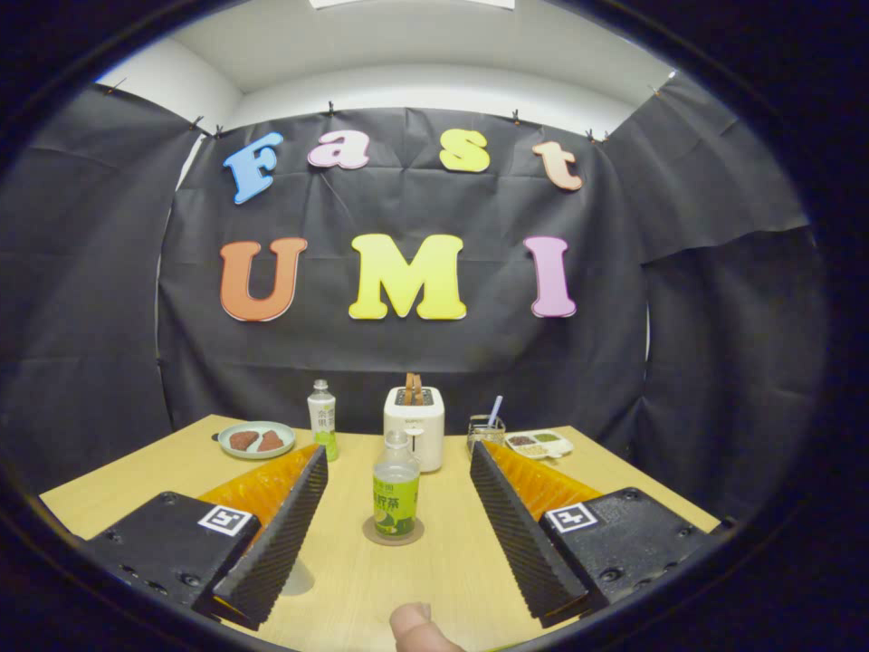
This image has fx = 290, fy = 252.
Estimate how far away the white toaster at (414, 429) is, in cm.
57.5
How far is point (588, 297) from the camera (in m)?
0.827
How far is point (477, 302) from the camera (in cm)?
84.7
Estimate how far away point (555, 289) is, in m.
0.833
